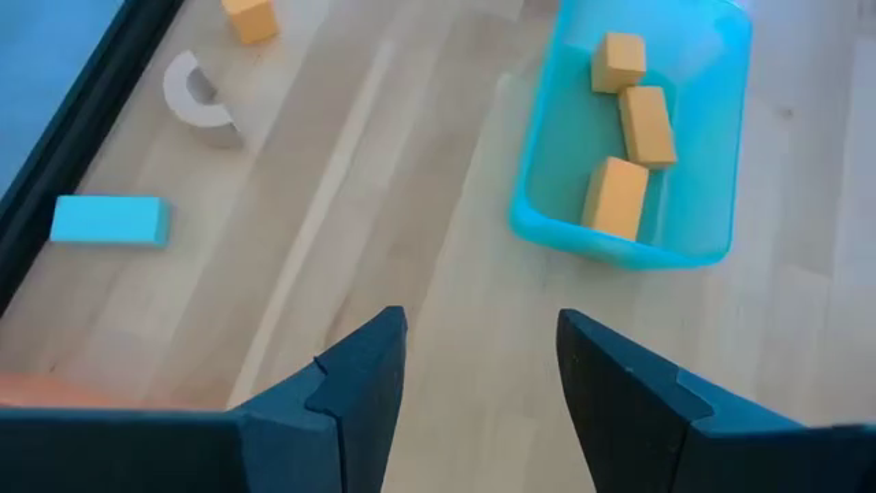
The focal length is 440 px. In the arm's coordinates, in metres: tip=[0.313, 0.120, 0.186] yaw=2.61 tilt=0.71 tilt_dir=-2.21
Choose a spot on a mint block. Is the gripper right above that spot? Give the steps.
Mint block: at (110, 219)
Where the gripper would land: (432, 383)
Error right in the picture: about -0.207 m
Error up in the picture: about 0.095 m
Picture right, in the arm's axes = (cos(yaw), sin(yaw)) = (cos(2.61), sin(2.61)) = (-0.862, 0.507)
Picture up, in the arm's axes = (-sin(yaw), cos(yaw)) = (-0.507, -0.862)
Move = error right * picture right + error up * picture up = -0.207 * (-0.862, 0.507) + 0.095 * (-0.507, -0.862) = (0.130, -0.187) m
Target = tip + move = (0.313, 0.120) + (0.130, -0.187) = (0.443, -0.067) m
Length of the move = sqrt(0.130^2 + (-0.187)^2) = 0.228 m
Lined up (within 0.02 m)? 0.228 >= 0.02, so no
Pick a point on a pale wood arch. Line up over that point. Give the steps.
Pale wood arch: at (199, 97)
Where the gripper would land: (432, 383)
Error right in the picture: about -0.164 m
Error up in the picture: about 0.182 m
Picture right, in the arm's axes = (cos(yaw), sin(yaw)) = (cos(2.61), sin(2.61)) = (-0.862, 0.507)
Picture up, in the arm's axes = (-sin(yaw), cos(yaw)) = (-0.507, -0.862)
Move = error right * picture right + error up * picture up = -0.164 * (-0.862, 0.507) + 0.182 * (-0.507, -0.862) = (0.049, -0.240) m
Target = tip + move = (0.313, 0.120) + (0.049, -0.240) = (0.362, -0.120) m
Length of the move = sqrt(0.049^2 + (-0.240)^2) = 0.245 m
Already lined up (within 0.02 m)? 0.245 >= 0.02, so no
